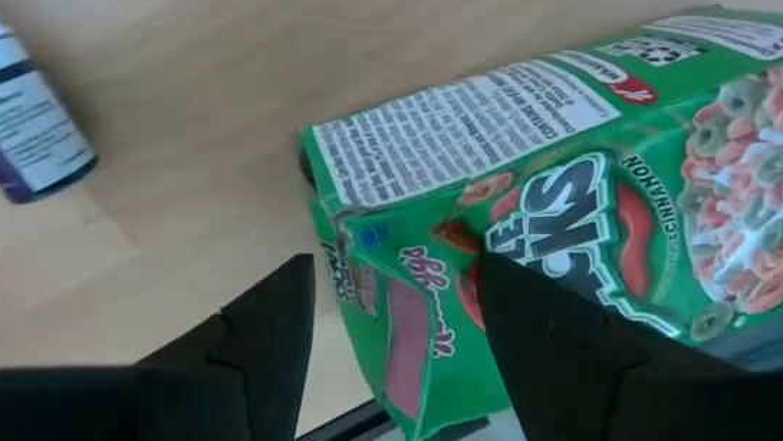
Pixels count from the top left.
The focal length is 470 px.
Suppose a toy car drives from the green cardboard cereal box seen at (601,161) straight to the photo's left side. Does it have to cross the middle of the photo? Yes.
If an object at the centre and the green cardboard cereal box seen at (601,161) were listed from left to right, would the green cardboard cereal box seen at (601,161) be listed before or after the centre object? After.
